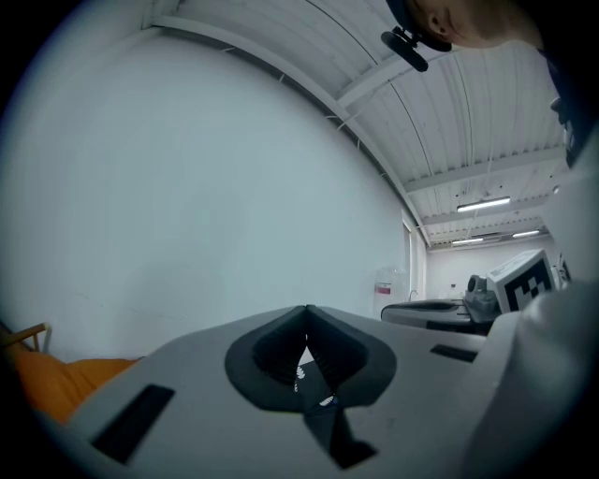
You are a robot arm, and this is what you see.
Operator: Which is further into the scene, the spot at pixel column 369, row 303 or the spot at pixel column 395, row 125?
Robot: spot at pixel column 395, row 125
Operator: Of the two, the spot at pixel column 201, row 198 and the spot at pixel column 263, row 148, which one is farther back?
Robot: spot at pixel column 263, row 148
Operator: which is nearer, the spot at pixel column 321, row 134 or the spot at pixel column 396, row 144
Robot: spot at pixel column 321, row 134
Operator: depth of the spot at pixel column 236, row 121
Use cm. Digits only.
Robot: 50.5
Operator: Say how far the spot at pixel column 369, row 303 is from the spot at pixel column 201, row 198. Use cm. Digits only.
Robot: 114.0
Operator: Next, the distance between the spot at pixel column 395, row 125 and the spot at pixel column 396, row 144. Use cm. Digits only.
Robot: 26.4
